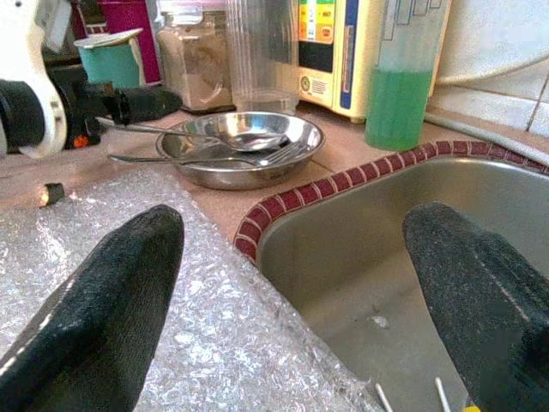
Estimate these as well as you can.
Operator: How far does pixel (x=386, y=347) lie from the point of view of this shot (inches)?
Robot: 14
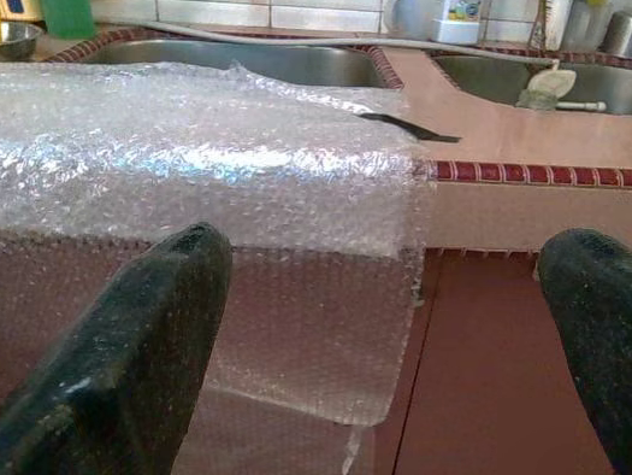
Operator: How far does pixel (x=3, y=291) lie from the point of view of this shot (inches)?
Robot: 17
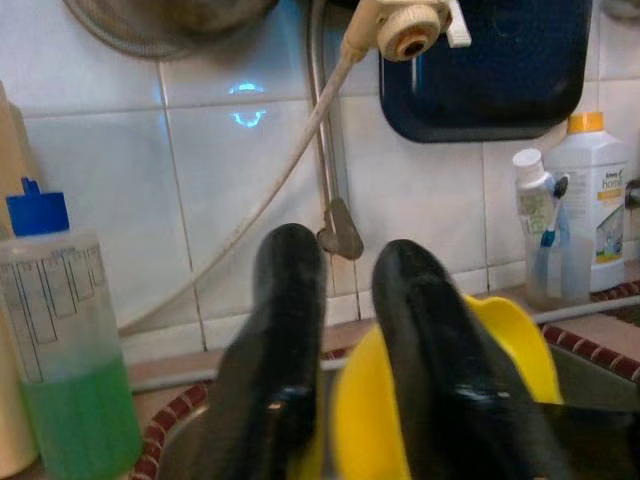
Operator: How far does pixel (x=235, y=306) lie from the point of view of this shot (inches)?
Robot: 18
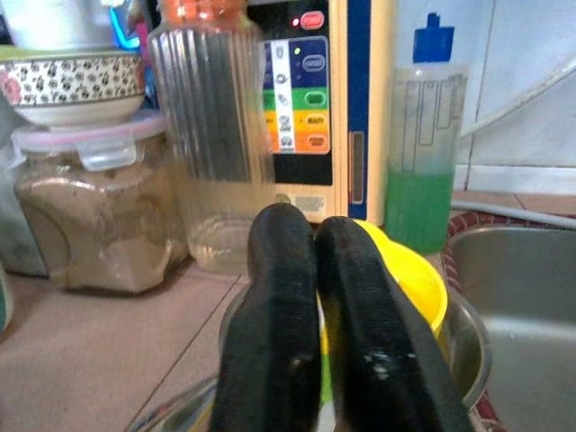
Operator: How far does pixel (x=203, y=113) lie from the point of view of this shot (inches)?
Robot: 11
